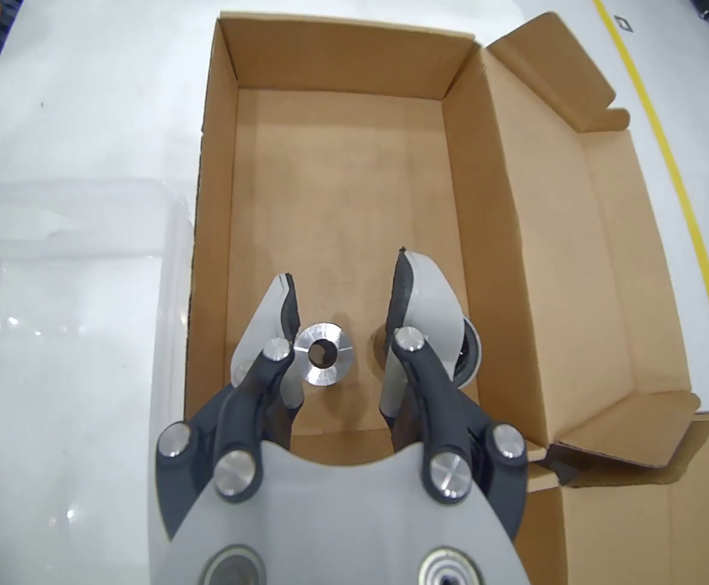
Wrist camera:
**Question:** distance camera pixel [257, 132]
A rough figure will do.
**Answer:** Around 25 centimeters

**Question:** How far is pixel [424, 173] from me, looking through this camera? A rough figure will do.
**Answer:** Around 27 centimeters

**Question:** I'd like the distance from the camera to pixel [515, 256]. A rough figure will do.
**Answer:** Around 20 centimeters

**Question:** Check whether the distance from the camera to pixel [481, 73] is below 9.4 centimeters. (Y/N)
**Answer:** N

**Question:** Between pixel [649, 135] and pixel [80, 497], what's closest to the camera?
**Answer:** Pixel [80, 497]

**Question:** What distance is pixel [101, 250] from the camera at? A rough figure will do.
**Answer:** Around 21 centimeters

